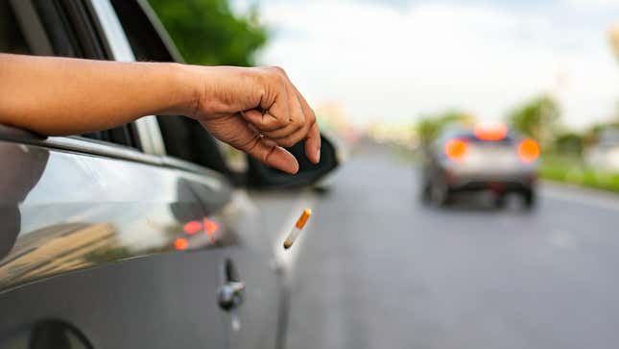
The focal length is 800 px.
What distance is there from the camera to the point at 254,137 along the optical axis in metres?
1.49

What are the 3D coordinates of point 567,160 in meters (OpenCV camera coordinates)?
(10.26, -0.57, 31.98)

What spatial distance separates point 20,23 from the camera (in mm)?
2176

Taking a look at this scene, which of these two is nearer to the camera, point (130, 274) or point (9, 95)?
point (9, 95)

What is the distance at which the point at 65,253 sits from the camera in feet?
3.86

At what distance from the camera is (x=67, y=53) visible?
2.08 m

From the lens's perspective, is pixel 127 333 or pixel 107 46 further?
pixel 107 46

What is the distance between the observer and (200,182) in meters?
2.48

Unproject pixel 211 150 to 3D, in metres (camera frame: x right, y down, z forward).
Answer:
(-0.38, -0.09, 3.11)

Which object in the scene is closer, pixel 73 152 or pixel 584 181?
pixel 73 152

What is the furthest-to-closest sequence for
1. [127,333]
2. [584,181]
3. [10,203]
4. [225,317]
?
[584,181], [225,317], [127,333], [10,203]

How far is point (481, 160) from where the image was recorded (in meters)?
15.6

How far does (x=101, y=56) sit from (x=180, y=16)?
2341cm

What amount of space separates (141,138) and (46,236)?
0.94 metres

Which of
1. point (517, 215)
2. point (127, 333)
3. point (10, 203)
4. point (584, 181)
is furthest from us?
point (584, 181)

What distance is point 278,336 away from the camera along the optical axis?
2.97 meters

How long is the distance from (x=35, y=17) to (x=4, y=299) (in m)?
1.28

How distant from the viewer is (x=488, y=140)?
1574cm

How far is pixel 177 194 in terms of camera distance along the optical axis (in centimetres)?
196

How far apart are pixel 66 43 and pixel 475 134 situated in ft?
46.7

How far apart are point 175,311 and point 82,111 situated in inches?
21.9

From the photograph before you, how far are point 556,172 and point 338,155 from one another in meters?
28.9

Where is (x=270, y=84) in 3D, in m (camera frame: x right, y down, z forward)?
(-0.06, -0.15, 1.33)
